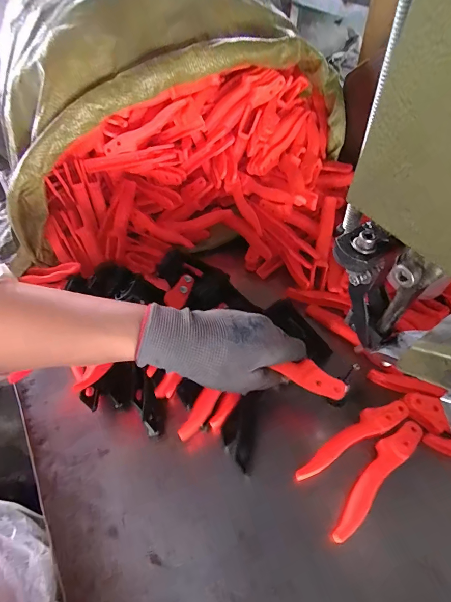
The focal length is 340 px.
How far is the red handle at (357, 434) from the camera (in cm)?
33.0
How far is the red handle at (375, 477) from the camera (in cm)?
31.2
